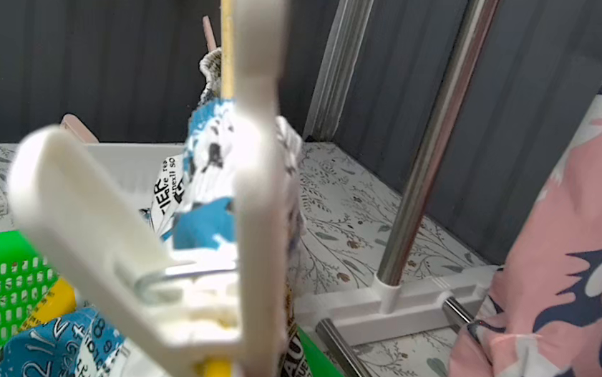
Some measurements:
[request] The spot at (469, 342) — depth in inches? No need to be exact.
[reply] Around 15 inches.
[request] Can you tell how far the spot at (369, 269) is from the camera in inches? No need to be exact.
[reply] Around 24 inches.
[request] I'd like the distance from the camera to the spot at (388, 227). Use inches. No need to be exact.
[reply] Around 28 inches.
